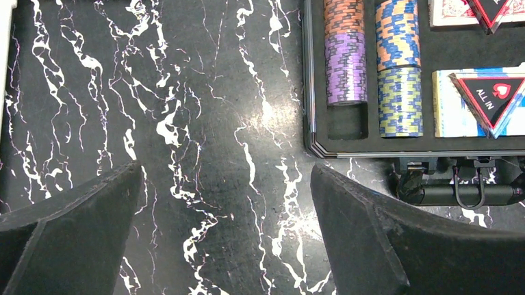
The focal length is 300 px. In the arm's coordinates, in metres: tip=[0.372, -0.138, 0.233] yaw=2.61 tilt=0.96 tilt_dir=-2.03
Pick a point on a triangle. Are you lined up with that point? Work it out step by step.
Triangle: at (491, 94)
Going straight down, the gripper lands at: (244, 161)
Gap right in the image ≈ 0.233 m
Gap up in the image ≈ 0.065 m
Image right, in the arm's axes = (cos(yaw), sin(yaw)) = (cos(2.61), sin(2.61)) = (-0.862, 0.507)
Image up, in the arm's axes = (-sin(yaw), cos(yaw)) = (-0.507, -0.862)
Move = gap right × image right + gap up × image up = 0.233 × (-0.862, 0.507) + 0.065 × (-0.507, -0.862) = (-0.234, 0.062) m
New position = tip + move = (0.372, -0.138) + (-0.234, 0.062) = (0.138, -0.076) m
Distance to move = √((-0.234)² + 0.062²) = 0.242 m
Lined up (within 0.02 m)? 0.242 ≥ 0.02, so no
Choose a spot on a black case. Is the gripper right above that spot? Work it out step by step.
Black case: at (342, 127)
Going straight down, the gripper lands at: (244, 161)
Gap right in the image ≈ 0.107 m
Gap up in the image ≈ 0.039 m
Image right, in the arm's axes = (cos(yaw), sin(yaw)) = (cos(2.61), sin(2.61)) = (-0.862, 0.507)
Image up, in the arm's axes = (-sin(yaw), cos(yaw)) = (-0.507, -0.862)
Move = gap right × image right + gap up × image up = 0.107 × (-0.862, 0.507) + 0.039 × (-0.507, -0.862) = (-0.112, 0.021) m
New position = tip + move = (0.372, -0.138) + (-0.112, 0.021) = (0.260, -0.117) m
Distance to move = √((-0.112)² + 0.021²) = 0.114 m
Lined up (within 0.02 m)? 0.114 ≥ 0.02, so no
